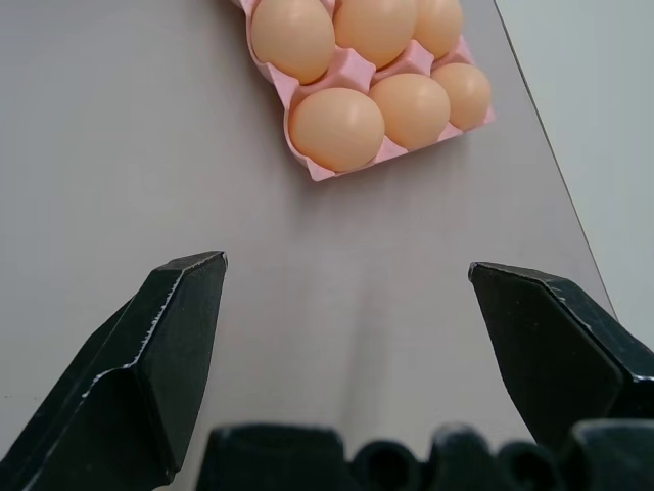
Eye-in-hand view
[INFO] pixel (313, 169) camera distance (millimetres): 182
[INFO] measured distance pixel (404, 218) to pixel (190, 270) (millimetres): 159
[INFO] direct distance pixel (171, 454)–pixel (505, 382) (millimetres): 68
